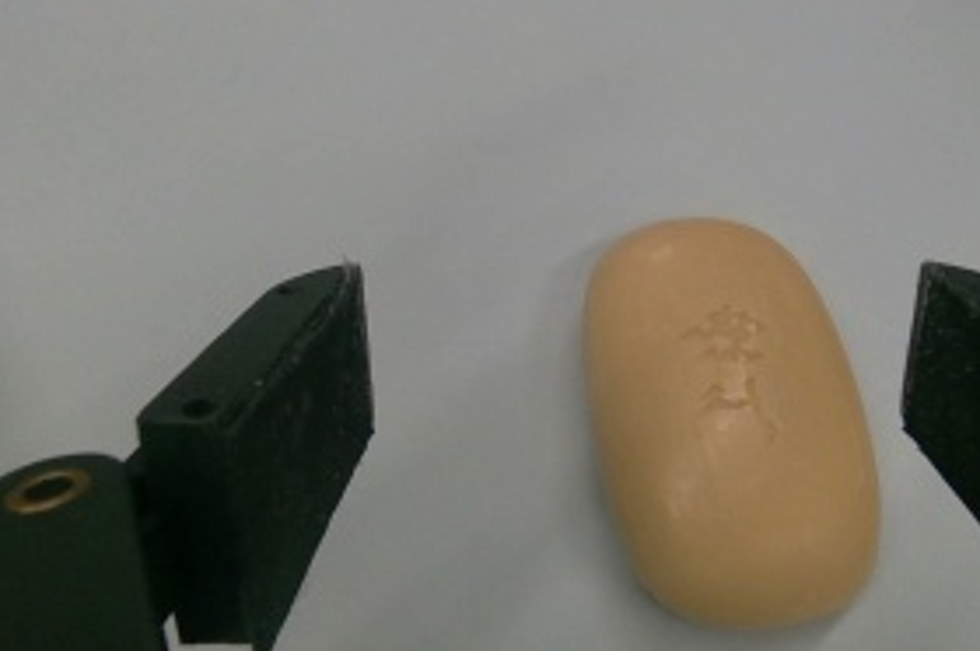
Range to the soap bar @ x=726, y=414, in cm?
15.0 cm.

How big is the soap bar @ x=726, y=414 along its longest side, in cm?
8.7 cm.

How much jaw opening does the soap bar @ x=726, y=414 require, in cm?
5.4 cm.

